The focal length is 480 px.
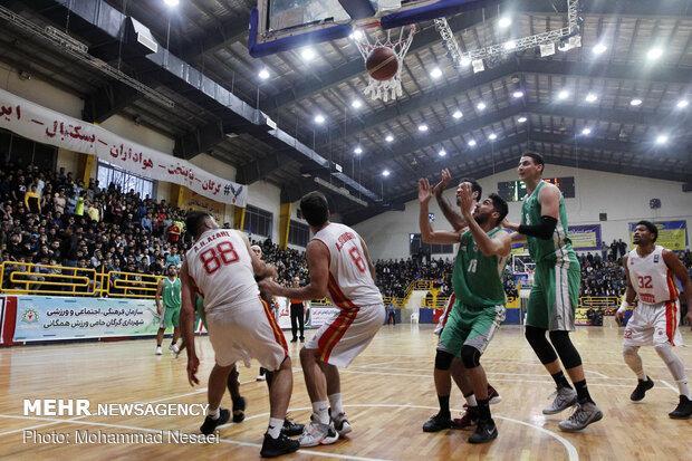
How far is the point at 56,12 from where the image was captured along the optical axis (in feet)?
34.1

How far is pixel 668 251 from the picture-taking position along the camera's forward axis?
4508 millimetres

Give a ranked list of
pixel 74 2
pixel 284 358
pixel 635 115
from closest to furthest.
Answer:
pixel 284 358 → pixel 74 2 → pixel 635 115

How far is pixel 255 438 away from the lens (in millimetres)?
3227

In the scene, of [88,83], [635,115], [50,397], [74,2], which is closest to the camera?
[50,397]

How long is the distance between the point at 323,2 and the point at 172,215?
14252 mm

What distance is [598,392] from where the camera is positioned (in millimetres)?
5234

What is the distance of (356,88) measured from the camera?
19.0 metres

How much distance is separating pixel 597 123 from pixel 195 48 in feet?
64.0

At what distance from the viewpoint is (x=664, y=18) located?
12445mm

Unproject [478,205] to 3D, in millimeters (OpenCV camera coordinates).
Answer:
(1032, -192, 3781)

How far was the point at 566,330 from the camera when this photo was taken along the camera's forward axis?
3.57m

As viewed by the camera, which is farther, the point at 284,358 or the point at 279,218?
the point at 279,218

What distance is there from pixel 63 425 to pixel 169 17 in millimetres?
12785

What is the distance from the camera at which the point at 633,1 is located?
500 inches

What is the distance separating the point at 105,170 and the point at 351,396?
15.7 meters

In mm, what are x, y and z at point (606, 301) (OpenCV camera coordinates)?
(13491, 3698, 25078)

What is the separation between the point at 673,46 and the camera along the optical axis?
51.6 feet

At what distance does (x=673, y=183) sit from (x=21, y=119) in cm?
3278

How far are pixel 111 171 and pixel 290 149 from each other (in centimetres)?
675

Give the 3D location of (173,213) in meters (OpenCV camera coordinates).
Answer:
(-6.71, -0.65, 18.84)

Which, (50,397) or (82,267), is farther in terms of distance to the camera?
(82,267)
